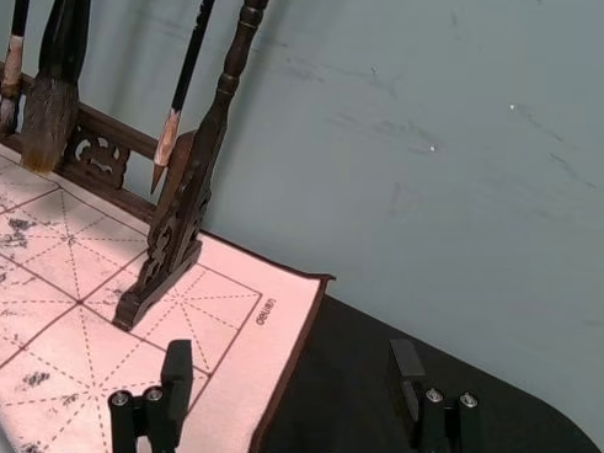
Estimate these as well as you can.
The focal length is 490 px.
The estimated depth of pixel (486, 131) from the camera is 0.37 meters.
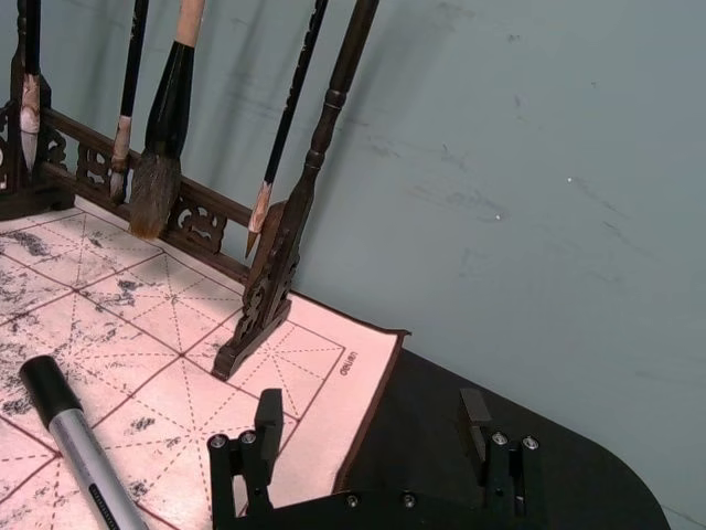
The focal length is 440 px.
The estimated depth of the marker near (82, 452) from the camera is 0.22 meters.
